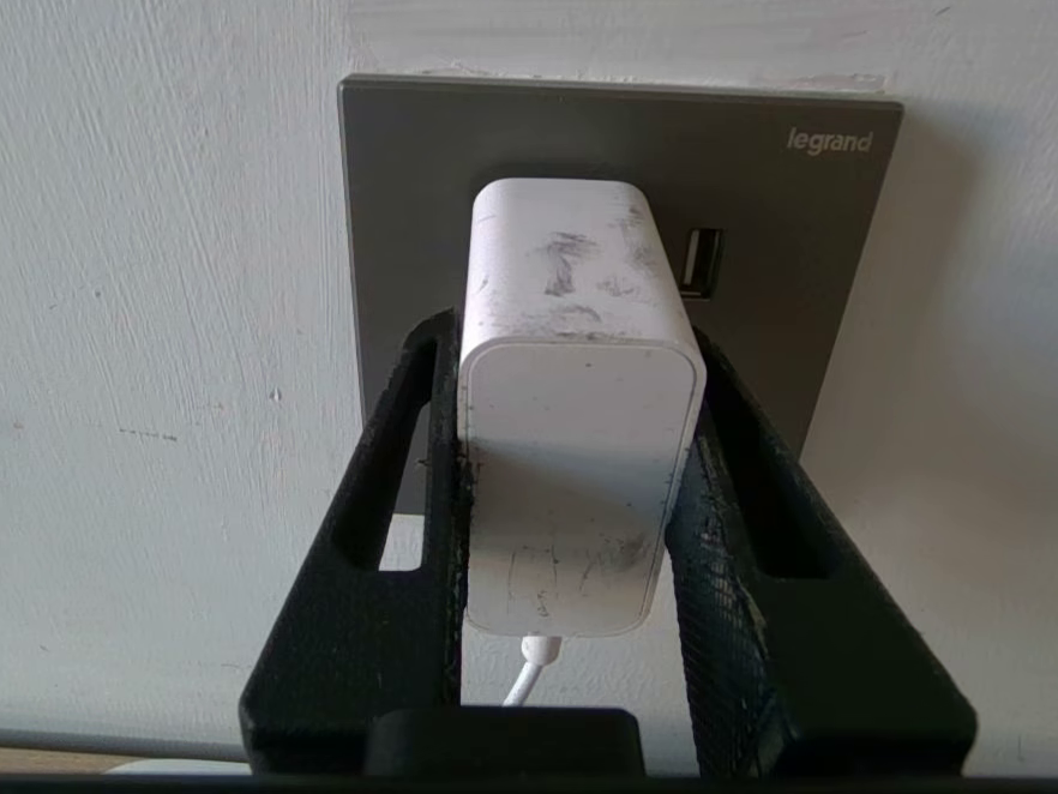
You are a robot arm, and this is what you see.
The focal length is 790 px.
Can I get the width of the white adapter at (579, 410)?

29 mm

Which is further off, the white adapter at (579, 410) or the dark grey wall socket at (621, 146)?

The dark grey wall socket

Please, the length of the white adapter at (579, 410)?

71 mm

